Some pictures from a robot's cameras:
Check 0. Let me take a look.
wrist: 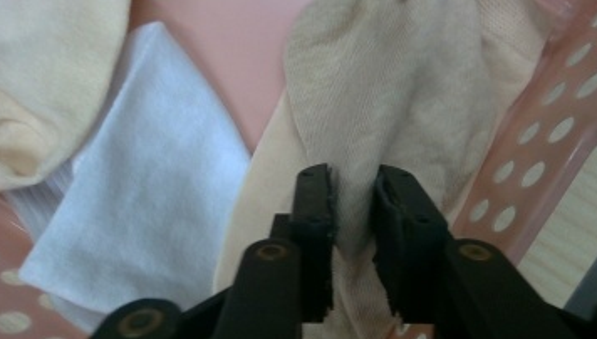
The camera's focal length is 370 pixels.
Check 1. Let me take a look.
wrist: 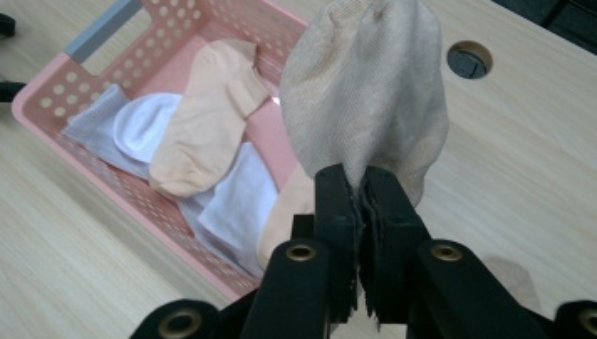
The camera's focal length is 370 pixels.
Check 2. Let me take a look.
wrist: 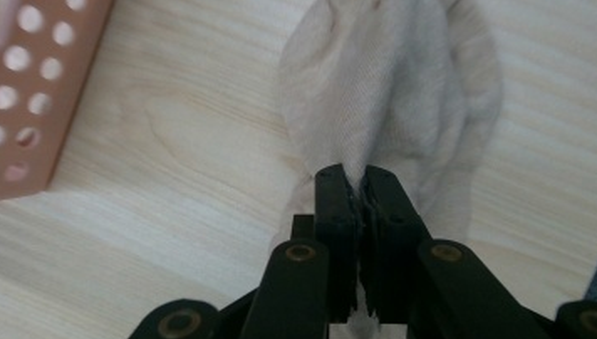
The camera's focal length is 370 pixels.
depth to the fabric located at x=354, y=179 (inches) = 4
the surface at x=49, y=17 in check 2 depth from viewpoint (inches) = 6
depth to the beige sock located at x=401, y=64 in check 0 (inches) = 4
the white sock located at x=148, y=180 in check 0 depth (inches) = 5
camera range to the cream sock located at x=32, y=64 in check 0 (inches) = 5
